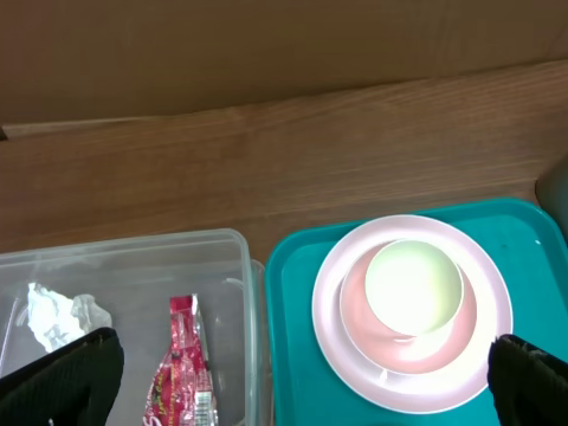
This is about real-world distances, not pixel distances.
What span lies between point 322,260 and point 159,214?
210 millimetres

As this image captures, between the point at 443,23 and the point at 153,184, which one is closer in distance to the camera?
the point at 443,23

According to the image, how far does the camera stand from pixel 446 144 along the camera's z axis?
0.443 m

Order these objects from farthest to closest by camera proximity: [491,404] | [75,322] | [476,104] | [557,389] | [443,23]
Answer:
[476,104] > [443,23] > [75,322] > [491,404] > [557,389]

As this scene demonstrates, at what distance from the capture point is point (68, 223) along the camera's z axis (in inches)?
19.60

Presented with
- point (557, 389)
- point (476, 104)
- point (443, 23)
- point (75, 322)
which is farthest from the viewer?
point (476, 104)

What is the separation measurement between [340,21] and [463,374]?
1.215ft

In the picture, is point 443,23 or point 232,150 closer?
point 443,23

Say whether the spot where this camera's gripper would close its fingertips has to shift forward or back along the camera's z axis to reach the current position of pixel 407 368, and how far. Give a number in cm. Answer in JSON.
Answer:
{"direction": "forward", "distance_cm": 24.6}

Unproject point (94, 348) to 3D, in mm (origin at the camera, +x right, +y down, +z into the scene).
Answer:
(-41, 29, 86)

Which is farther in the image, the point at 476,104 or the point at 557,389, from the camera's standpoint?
the point at 476,104

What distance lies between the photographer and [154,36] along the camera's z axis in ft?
1.413

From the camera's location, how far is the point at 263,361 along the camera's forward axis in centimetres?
37.8

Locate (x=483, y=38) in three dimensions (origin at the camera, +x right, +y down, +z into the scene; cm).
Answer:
(23.0, -20.1, 42.6)

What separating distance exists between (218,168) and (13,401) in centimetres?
43.5

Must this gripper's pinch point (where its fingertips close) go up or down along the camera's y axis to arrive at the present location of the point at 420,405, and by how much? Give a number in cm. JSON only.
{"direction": "down", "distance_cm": 13.5}

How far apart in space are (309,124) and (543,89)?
0.291 meters

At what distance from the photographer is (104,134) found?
54.4 cm

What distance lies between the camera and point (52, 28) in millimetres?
432

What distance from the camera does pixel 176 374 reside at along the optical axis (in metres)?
0.370

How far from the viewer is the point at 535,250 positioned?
375 mm

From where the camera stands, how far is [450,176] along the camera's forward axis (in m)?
0.427

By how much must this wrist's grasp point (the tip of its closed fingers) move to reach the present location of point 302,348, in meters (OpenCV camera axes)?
(0.014, 0.101, 0.286)

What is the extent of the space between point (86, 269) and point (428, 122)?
0.431m

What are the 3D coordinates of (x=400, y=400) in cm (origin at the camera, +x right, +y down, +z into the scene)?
(10.4, 16.7, 33.4)

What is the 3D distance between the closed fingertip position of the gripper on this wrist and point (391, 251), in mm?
228

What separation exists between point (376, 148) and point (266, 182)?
0.456 ft
